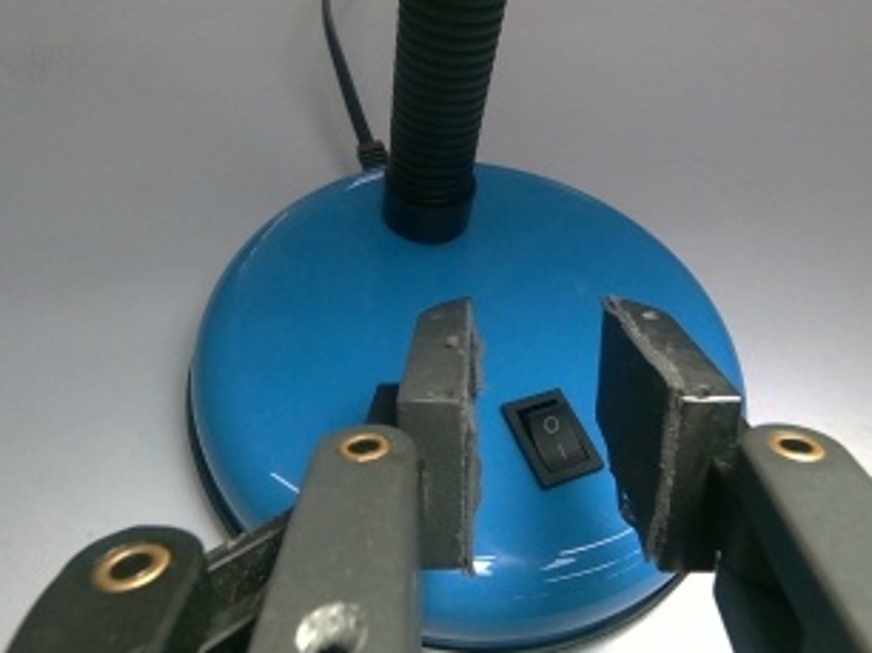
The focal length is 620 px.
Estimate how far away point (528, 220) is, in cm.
17.4
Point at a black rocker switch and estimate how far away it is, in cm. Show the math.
Position in the image: (548, 434)
Endpoints: (530, 397), (574, 477)
Apparent span = √((574 - 530)² + (477 - 397)²) = 91 px
Real span ≈ 1.9 cm
Distance from the camera = focal length · real span / apparent span = 620 · 1.9 / 91 = 12.9 cm
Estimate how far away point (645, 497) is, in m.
0.081
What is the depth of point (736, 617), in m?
0.070
